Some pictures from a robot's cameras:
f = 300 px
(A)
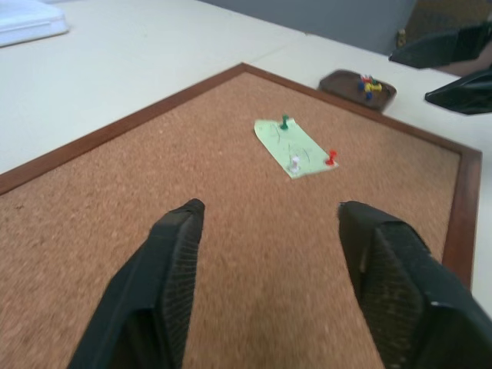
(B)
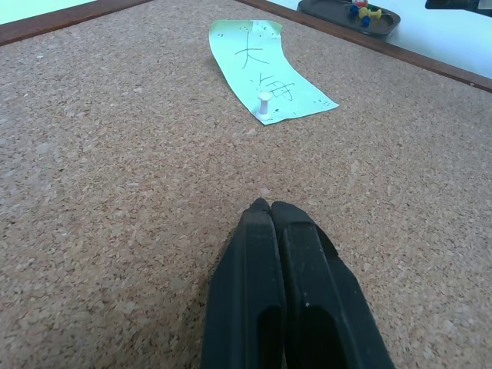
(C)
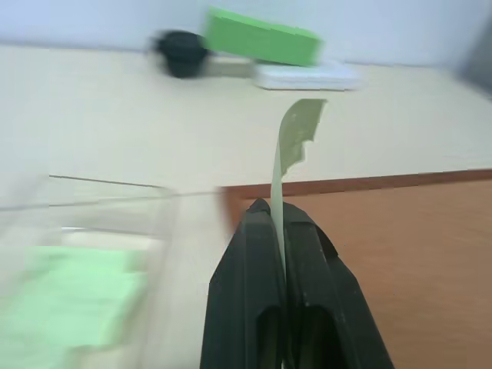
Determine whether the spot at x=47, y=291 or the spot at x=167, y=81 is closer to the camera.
the spot at x=47, y=291
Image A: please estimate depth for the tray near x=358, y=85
15.7 inches
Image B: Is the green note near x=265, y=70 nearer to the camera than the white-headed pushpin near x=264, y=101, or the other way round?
the white-headed pushpin
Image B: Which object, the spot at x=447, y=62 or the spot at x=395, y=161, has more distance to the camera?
the spot at x=447, y=62
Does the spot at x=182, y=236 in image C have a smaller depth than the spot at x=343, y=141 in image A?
yes
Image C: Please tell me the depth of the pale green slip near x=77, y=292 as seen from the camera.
7.2 inches
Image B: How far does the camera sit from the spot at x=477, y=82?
8.4 inches
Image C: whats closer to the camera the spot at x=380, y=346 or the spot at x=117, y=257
the spot at x=380, y=346
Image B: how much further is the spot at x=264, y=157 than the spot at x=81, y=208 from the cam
1.2 inches
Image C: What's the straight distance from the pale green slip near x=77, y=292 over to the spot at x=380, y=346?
7.3 inches
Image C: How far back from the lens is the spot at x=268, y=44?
17.1 inches
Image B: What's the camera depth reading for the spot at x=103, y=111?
5.2 inches
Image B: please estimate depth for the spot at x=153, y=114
5.4 inches
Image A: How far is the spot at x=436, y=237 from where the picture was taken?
8.2 inches
